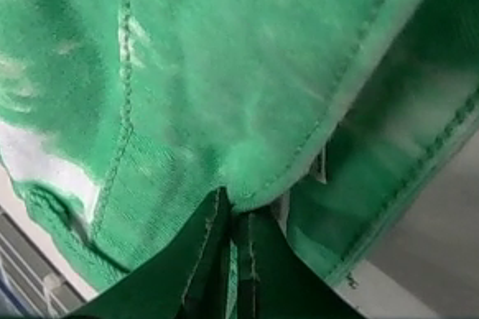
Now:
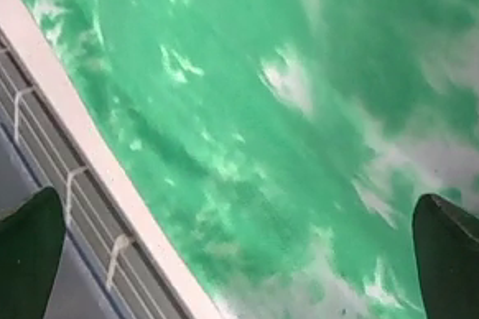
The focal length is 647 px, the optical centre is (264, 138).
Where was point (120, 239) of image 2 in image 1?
[46, 278]
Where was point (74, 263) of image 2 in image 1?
out of view
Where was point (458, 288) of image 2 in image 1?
on the gripper
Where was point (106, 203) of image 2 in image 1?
[20, 238]
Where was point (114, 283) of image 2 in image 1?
out of view
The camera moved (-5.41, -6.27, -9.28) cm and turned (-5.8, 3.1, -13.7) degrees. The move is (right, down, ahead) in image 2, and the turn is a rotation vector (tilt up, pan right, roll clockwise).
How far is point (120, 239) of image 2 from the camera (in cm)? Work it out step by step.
In image 1: (46, 278)
Lens distortion: small
With the camera's turn undone = (46, 278) rotated by (5.8, -3.1, 13.7) degrees = (-10, 154)
Parallax in x = -10 - 120 = -130 px
Pixels from centre = -10 - 264 = -274 px
Depth = (focal length * move right - pixels from centre * move ahead) / parallax = (647 * (-5.41) - (-274) * (-9.28)) / (-130) = (-3500.27 - 2542.72) / (-130) = -6042.99 / (-130) = 46.5 cm
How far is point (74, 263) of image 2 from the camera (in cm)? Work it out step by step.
In image 1: out of view, so can't triangulate
Depth by eye ≈ 54.8 cm
